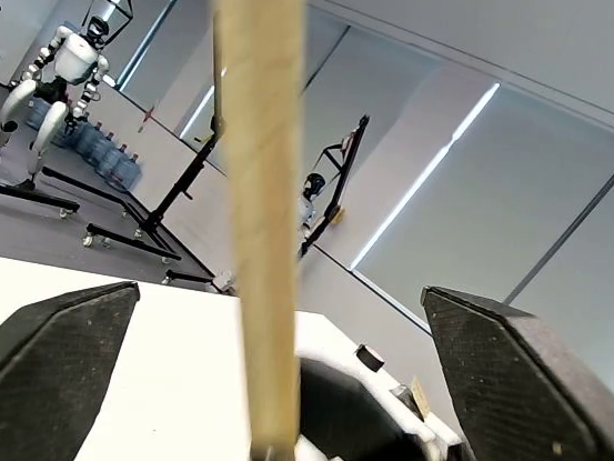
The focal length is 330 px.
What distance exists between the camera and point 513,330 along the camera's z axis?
6.5cm

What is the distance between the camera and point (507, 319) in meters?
0.068

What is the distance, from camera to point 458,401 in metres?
0.079

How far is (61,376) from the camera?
2.47 inches

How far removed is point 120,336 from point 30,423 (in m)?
0.032

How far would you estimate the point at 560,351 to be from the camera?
0.060m

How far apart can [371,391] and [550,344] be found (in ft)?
0.362

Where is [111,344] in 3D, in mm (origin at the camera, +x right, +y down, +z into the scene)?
(-50, 29, 81)

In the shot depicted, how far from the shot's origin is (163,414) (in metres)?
0.345

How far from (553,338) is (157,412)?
390mm

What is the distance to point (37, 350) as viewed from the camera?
57mm

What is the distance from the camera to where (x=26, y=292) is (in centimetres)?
36.8

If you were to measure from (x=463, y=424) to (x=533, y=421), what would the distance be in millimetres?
24

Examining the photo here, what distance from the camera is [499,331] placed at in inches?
2.63

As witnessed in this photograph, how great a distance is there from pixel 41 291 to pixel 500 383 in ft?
1.591

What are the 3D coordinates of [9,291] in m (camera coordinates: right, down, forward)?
(-0.331, 0.067, 0.353)

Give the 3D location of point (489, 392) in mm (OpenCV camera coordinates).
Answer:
(37, 33, 68)

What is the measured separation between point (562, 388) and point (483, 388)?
0.062 ft
